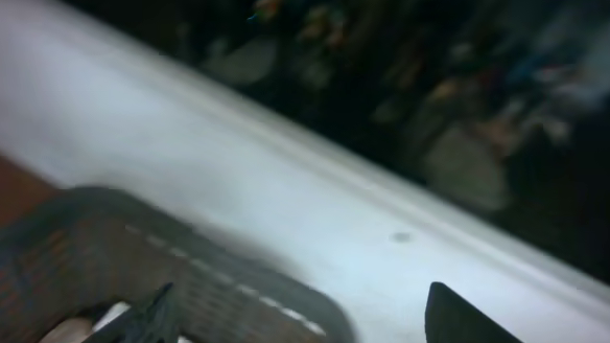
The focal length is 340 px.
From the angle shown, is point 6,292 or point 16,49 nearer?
point 6,292

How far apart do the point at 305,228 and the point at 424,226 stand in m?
0.202

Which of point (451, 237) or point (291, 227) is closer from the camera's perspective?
point (451, 237)

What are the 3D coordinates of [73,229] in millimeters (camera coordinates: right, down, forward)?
(-325, 81, 472)

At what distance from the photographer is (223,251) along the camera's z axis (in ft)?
1.583

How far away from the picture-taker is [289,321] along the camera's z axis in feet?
1.604

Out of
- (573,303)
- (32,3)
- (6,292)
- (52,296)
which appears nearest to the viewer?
(6,292)

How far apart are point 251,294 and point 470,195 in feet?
1.261

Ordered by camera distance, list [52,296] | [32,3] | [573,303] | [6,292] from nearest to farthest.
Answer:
[6,292], [52,296], [573,303], [32,3]

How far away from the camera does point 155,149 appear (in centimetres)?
63.8

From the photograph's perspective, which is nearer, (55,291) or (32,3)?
(55,291)

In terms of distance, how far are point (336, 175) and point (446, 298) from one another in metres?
0.474

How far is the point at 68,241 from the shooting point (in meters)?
0.472

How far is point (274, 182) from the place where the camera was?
588 millimetres

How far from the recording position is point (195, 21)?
57.6 centimetres

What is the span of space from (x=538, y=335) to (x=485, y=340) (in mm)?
651

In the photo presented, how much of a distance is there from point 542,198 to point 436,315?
55.8cm

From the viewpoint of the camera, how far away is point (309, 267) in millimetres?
641

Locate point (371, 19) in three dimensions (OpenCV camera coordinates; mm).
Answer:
(100, -229, 510)

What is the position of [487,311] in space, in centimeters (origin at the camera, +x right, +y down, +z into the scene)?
(30.8, 23.6, 56.4)

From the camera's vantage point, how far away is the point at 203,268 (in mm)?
494

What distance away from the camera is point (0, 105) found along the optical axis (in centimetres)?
71.3

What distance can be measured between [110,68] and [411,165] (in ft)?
1.806
